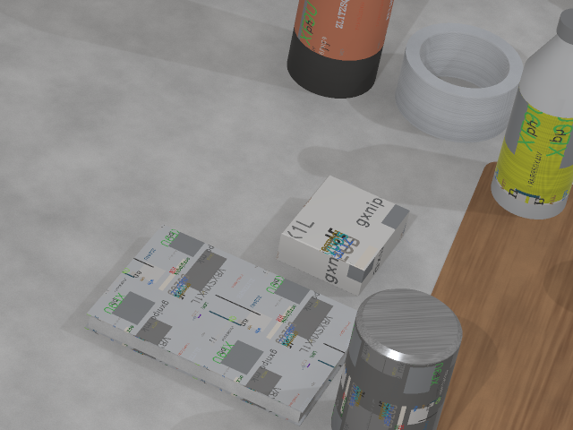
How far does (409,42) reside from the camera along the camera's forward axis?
2015 mm

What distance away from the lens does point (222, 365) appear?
1.74 m

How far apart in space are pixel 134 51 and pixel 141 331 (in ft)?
1.15

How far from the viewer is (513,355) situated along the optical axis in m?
1.82

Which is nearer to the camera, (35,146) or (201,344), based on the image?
(201,344)

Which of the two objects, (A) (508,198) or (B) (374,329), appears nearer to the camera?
(B) (374,329)

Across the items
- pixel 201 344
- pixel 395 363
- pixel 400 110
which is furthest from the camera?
pixel 400 110

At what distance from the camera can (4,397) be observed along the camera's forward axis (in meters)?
1.70

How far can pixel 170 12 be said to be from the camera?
81.73 inches

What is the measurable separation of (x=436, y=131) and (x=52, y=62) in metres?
0.32

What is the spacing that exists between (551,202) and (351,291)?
199 mm

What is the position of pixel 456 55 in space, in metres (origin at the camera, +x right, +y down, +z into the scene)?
(0.143, -0.134, 2.055)

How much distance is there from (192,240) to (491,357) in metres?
0.24

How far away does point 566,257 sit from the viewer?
1.91 m

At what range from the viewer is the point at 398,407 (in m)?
1.67

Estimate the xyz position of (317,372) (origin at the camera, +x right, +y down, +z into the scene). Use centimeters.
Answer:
(2.2, 11.3, 175.1)

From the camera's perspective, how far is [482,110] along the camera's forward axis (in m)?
1.99
